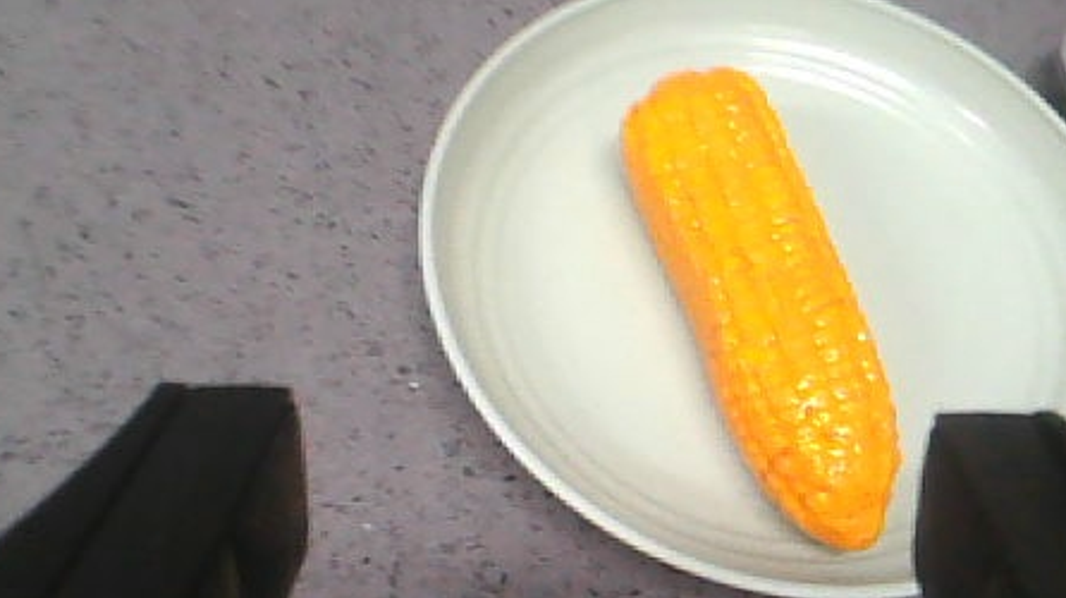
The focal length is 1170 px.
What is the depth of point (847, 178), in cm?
35.6
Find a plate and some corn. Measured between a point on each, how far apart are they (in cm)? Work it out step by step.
Plate: pixel (983, 238), depth ~ 34.6 cm
Corn: pixel (718, 180), depth ~ 30.9 cm
Offset across the image ~ 8.3 cm
Depth offset = 34.6 - 30.9 = 3.7 cm
Total distance = sqrt(offset across the image**2 + depth offset**2) = sqrt(8.3**2 + 3.7**2) = 9.1 cm
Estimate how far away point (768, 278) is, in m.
0.296
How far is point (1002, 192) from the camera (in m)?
0.351
